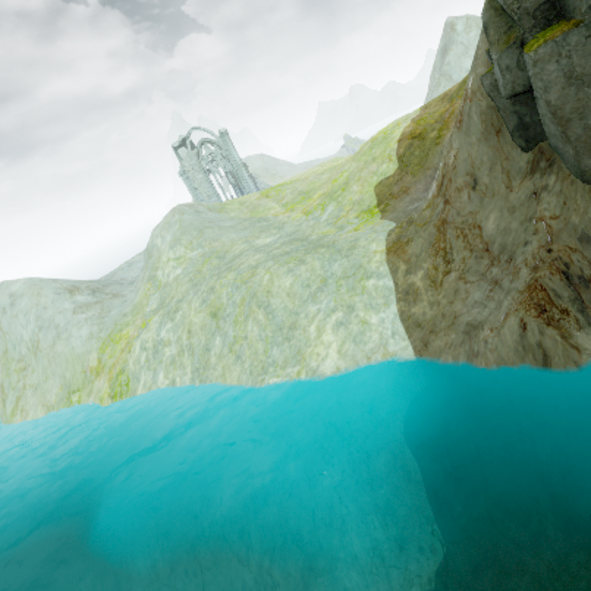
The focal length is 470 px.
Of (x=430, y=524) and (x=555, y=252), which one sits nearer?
(x=555, y=252)

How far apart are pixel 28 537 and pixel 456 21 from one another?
68.9m

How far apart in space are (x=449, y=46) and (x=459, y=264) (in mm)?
56332

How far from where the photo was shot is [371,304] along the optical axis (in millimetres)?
19394

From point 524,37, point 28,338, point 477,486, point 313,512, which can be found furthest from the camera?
point 28,338

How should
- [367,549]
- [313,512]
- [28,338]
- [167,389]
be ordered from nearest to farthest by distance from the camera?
[367,549], [313,512], [167,389], [28,338]

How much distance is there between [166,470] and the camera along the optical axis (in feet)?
77.0

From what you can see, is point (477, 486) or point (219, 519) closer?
point (477, 486)

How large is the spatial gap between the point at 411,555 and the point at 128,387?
1949 centimetres

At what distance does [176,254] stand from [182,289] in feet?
13.1

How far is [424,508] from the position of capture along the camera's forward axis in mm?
15088

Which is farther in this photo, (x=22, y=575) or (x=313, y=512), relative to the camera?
(x=22, y=575)

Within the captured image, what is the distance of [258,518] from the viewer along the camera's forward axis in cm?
1886

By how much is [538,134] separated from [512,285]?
17.1 feet

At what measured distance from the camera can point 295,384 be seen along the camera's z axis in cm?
2009

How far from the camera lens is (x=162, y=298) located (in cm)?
3164

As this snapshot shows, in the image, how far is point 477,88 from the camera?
16.5m

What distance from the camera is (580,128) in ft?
38.8

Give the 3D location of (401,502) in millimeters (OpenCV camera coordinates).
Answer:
(3530, 6685, 15502)

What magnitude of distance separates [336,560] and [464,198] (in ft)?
44.6

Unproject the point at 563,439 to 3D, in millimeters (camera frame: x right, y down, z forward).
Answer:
(7689, 4098, 12772)

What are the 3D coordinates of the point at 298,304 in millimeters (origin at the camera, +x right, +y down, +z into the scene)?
(267, 341, 22164)

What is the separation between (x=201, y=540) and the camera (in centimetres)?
2085
